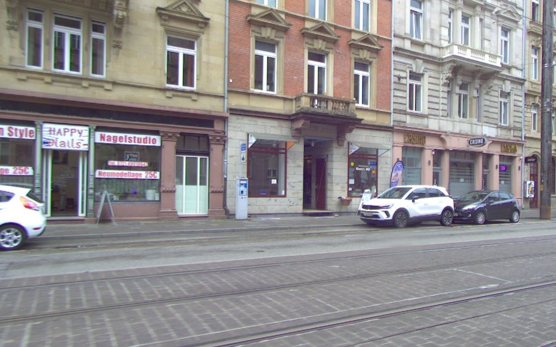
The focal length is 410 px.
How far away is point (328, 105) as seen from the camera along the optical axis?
18113 mm

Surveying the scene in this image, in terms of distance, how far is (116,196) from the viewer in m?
15.2

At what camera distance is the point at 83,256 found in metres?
8.36

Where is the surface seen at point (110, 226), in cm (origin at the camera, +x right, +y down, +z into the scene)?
(-528, 162, 1312)

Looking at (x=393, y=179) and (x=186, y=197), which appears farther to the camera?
(x=393, y=179)

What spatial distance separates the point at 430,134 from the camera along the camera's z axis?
2234 centimetres

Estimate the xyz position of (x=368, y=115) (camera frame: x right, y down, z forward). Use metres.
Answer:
(4.54, -2.78, 20.33)

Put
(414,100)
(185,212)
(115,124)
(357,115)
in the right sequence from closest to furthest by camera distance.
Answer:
1. (115,124)
2. (185,212)
3. (357,115)
4. (414,100)

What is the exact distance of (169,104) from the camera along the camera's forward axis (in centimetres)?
1554

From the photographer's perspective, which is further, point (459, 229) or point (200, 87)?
point (200, 87)

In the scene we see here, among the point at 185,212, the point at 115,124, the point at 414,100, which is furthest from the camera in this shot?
the point at 414,100

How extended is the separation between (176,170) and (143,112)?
8.03 feet

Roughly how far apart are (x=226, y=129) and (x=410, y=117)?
10567 millimetres

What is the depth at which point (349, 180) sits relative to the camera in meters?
19.8

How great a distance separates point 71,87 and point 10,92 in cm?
177

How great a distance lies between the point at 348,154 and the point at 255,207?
27.8 ft

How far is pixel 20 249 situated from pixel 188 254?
12.6 feet

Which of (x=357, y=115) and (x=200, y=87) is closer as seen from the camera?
(x=200, y=87)

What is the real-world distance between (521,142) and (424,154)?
922 centimetres

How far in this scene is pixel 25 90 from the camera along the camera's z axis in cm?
1344

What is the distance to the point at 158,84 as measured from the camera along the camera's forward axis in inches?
615

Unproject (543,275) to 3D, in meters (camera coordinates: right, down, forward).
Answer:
(4.13, 1.53, 6.14)

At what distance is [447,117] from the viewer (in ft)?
75.8
